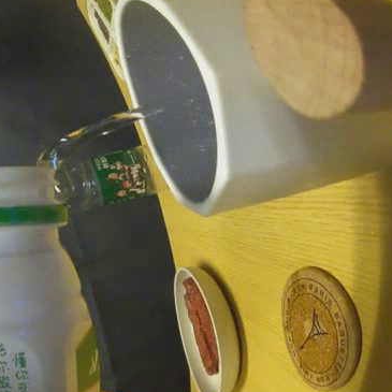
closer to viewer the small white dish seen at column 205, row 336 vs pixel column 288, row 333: pixel column 288, row 333
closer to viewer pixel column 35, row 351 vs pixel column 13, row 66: pixel column 35, row 351
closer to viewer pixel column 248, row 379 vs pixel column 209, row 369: pixel column 248, row 379
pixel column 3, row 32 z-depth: 70.7 cm
